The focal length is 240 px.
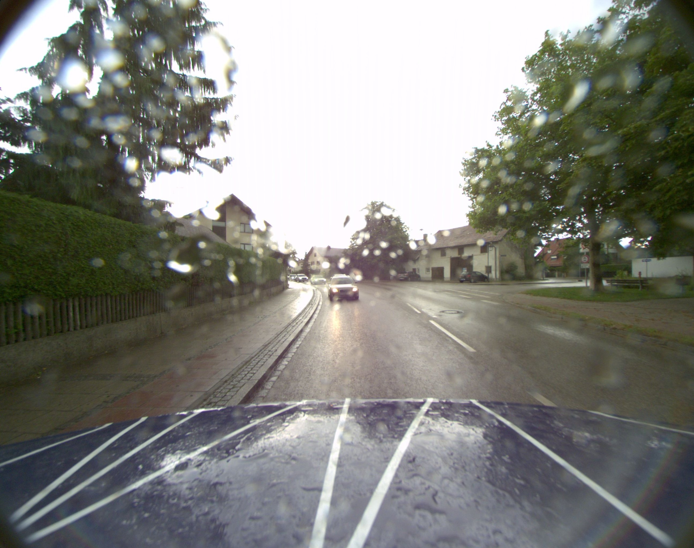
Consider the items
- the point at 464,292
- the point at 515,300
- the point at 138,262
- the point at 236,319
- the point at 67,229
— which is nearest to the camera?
the point at 67,229

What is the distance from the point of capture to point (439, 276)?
3889cm

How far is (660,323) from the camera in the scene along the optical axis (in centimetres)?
630

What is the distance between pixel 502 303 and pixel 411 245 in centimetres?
3870

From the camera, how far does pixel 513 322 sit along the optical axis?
24.2 ft

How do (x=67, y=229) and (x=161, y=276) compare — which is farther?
(x=161, y=276)

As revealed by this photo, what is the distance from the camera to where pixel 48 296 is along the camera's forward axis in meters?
3.65

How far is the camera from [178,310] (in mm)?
6540

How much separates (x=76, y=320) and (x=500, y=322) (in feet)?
32.7

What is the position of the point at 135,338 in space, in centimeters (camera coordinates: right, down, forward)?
(-446, 129, 510)

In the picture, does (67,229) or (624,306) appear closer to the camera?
(67,229)

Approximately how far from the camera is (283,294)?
1868 centimetres

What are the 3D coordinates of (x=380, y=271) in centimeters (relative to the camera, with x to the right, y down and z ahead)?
(592, -90, 4478)

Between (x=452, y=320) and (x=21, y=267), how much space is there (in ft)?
30.4

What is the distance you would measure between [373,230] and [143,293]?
39295 mm

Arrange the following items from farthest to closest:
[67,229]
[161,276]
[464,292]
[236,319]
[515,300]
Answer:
[464,292] → [515,300] → [236,319] → [161,276] → [67,229]

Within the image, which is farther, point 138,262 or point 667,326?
point 667,326

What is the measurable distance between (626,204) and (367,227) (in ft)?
114

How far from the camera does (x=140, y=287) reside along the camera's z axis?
5241mm

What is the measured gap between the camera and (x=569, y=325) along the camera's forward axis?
663 centimetres

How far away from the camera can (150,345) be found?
540cm

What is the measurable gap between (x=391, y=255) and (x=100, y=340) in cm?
4109

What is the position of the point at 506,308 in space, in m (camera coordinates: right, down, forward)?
(6.37, 1.28, 9.80)
